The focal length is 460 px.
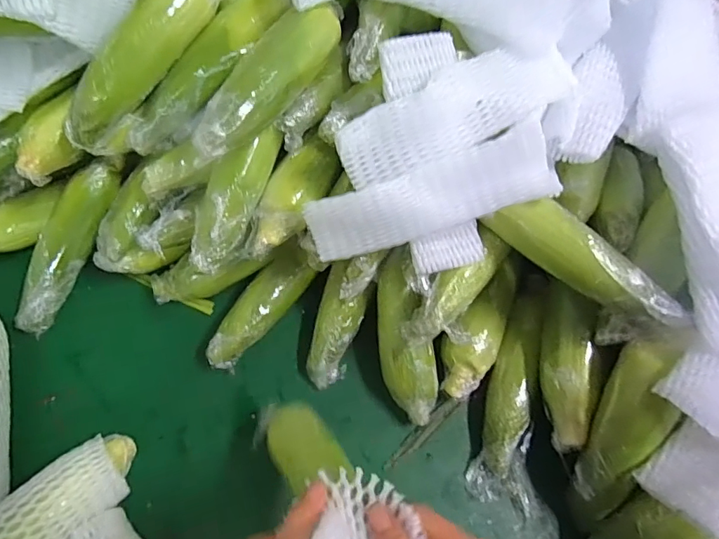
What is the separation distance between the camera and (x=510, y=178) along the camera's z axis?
1.324 feet

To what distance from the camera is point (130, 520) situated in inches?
17.74

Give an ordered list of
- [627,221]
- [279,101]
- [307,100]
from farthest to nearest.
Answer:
1. [627,221]
2. [307,100]
3. [279,101]

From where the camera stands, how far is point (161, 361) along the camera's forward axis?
515 millimetres

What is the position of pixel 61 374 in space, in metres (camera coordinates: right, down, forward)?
(-0.330, 0.114, 0.496)

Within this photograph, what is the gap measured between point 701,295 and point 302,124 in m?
0.377

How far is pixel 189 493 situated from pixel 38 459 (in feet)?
0.510

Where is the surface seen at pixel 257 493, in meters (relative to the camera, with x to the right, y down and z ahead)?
(-0.106, 0.225, 0.485)

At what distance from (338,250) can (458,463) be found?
269mm

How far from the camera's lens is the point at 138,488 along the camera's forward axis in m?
0.470

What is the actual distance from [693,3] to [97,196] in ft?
2.124

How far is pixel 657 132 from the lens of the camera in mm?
409

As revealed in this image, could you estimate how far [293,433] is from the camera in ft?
1.379

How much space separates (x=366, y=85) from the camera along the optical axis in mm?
465

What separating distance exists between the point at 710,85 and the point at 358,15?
0.336 meters

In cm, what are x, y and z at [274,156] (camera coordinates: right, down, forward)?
(-8.6, -11.4, 45.1)

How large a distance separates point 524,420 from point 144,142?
19.12 inches

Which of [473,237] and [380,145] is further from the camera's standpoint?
[473,237]

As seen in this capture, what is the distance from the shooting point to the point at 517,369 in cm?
52.4

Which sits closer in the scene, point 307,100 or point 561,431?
point 307,100

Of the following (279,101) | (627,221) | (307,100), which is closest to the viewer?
(279,101)

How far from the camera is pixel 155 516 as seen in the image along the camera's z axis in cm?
46.0

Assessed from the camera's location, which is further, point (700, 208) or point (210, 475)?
point (210, 475)
